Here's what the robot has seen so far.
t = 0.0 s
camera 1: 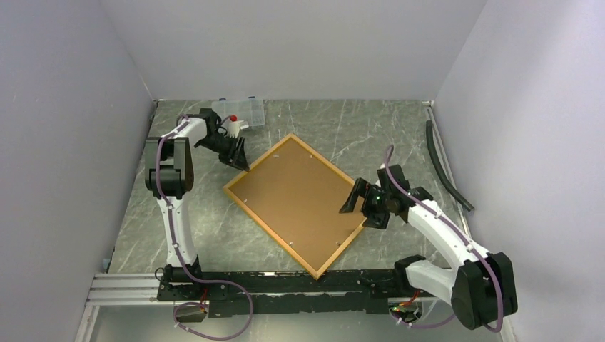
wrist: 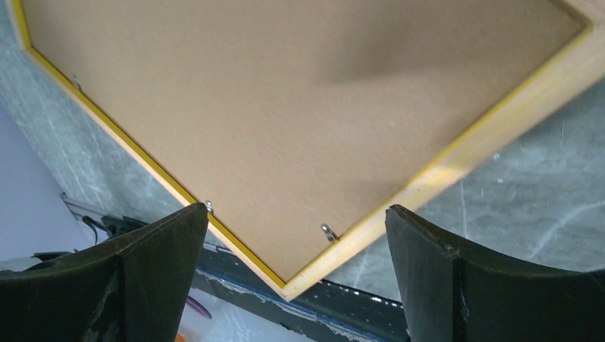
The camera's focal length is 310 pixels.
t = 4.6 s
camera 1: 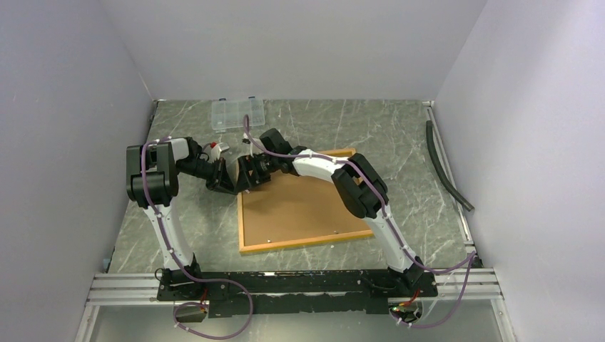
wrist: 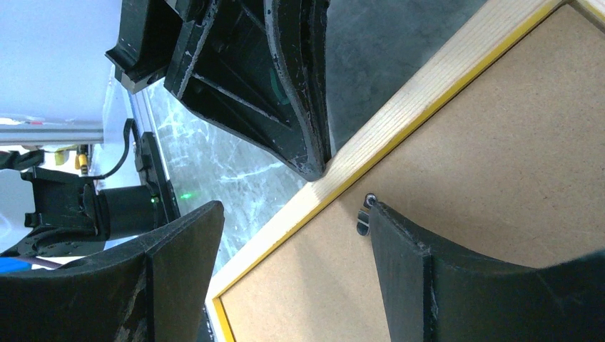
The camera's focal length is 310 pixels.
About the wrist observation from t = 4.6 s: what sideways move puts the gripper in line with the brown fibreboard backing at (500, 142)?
right 81 mm
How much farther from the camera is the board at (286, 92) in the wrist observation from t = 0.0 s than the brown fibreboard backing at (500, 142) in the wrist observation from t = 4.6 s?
89 mm
